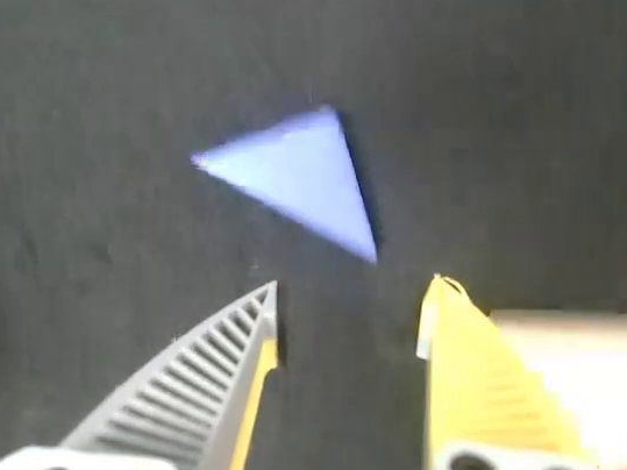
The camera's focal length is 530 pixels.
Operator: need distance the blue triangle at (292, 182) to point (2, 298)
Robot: Around 4.2 inches.
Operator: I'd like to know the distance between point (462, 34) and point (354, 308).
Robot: Around 3.7 inches.
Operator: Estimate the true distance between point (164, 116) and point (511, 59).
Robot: Around 4.1 inches.
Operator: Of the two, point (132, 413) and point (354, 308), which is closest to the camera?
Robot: Point (132, 413).
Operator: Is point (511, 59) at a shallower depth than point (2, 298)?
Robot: Yep.
